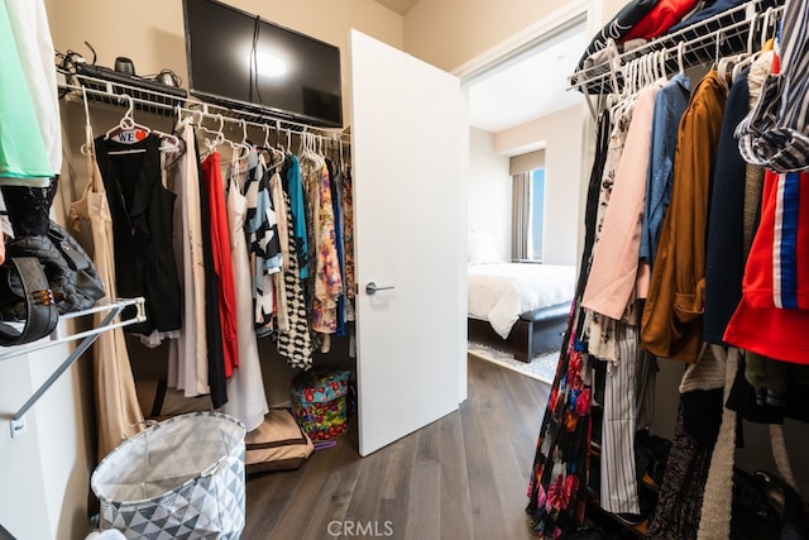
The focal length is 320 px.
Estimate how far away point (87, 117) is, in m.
1.190
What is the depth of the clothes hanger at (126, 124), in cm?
127.9
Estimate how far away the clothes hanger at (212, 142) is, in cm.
144.6
